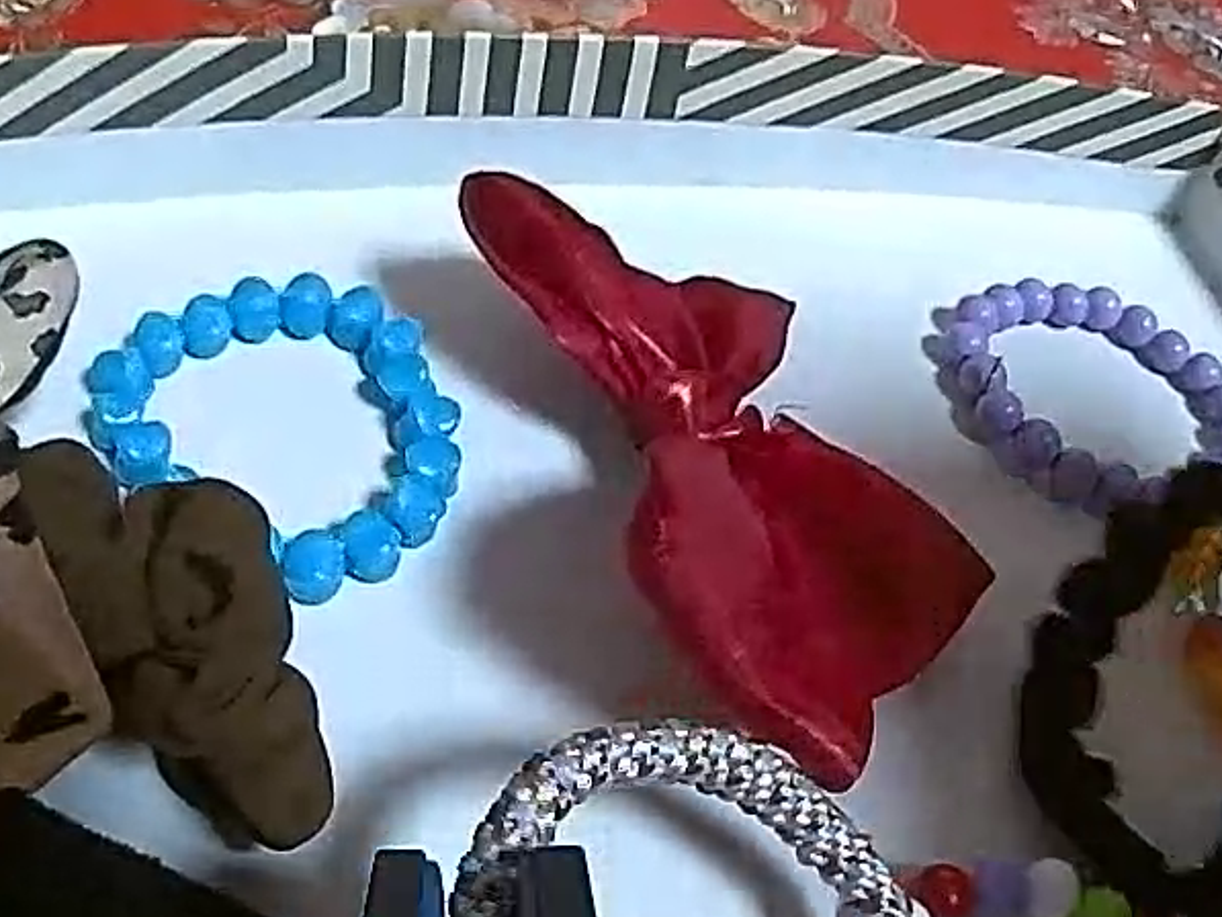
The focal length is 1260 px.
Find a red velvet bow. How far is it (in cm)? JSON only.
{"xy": [729, 498], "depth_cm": 16.1}
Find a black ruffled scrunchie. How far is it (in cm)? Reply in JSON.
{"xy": [1198, 705], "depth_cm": 19.4}
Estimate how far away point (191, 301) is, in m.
0.210
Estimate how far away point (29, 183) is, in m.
0.225
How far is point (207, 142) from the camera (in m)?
0.227
